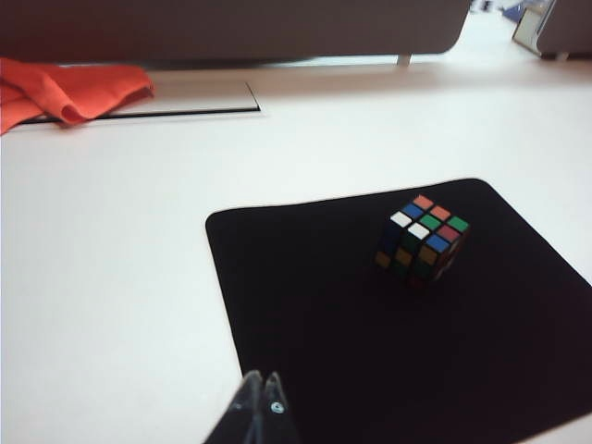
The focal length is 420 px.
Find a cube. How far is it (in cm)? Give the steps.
Pixel: (422, 240)
Opposite edges: (399, 276), (441, 206)
Size in the image = √((441 - 399)² + (276 - 206)²) = 82 px
Actual size ≈ 7.7 cm
Distance = focal length · actual size / size in the image = 420 · 7.7 / 82 = 39.4 cm
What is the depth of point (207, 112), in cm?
59.5
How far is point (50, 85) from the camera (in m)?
0.518
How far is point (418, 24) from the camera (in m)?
0.741
